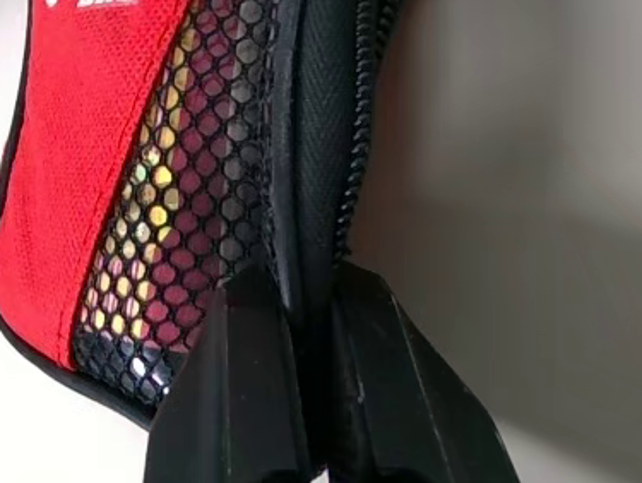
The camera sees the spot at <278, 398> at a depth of 0.067 m.
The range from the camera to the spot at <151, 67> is 0.118 m.
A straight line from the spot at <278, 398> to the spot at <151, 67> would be 0.074 m long.
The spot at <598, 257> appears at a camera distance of 0.096 m.
